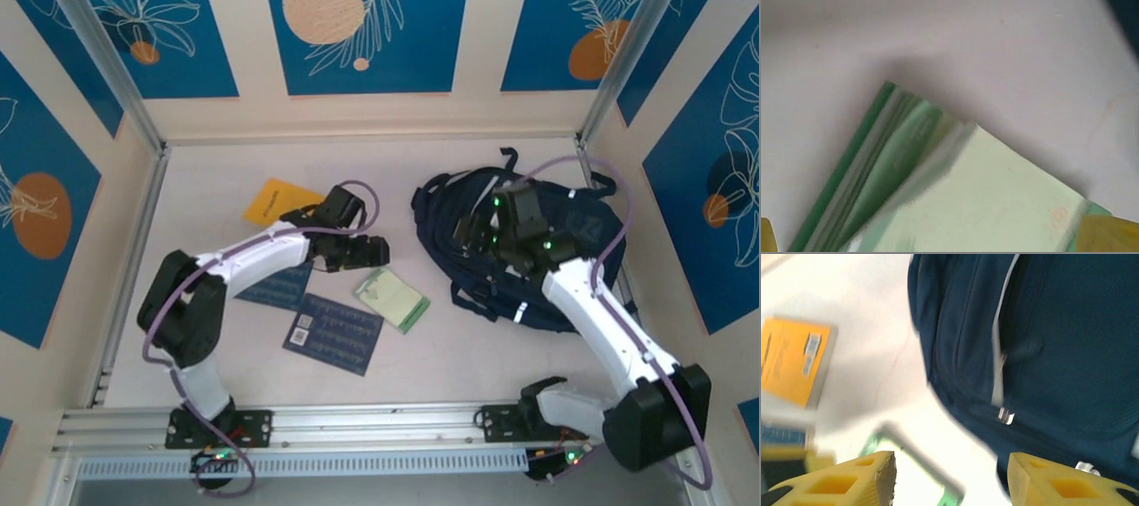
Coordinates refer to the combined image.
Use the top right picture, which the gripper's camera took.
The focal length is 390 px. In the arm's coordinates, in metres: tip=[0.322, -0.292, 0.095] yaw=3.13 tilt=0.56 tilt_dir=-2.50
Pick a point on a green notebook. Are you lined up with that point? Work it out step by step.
Green notebook: pixel (967, 240)
Spot straight below the gripper: (856, 168)
Error right in the image ≈ 0.049 m
Error up in the image ≈ -0.041 m
Image right, in the arm's axes = (cos(yaw), sin(yaw)) = (cos(3.13), sin(3.13)) = (-1.000, 0.012)
Image up, in the arm's axes = (-sin(yaw), cos(yaw)) = (-0.012, -1.000)
Move = error right × image right + error up × image up = 0.049 × (-1.000, 0.012) + (-0.041) × (-0.012, -1.000) = (-0.049, 0.042) m
New position = tip + move = (0.322, -0.292) + (-0.049, 0.042) = (0.273, -0.250) m
Length of the move = √((-0.049)² + 0.042²) = 0.065 m
Lined up (within 0.02 m)? 0.065 ≥ 0.02, so no
